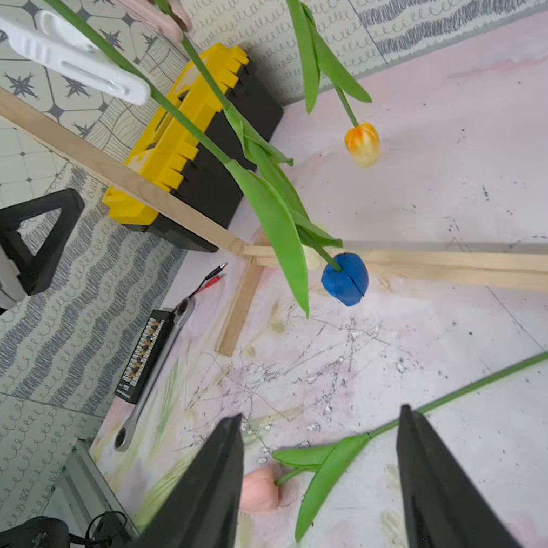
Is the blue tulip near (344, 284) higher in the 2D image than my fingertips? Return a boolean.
true
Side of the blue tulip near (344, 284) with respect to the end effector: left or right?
right
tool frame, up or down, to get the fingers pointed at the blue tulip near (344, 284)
down
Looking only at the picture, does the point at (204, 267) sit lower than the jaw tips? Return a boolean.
false
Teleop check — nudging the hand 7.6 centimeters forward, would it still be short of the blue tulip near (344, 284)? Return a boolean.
true
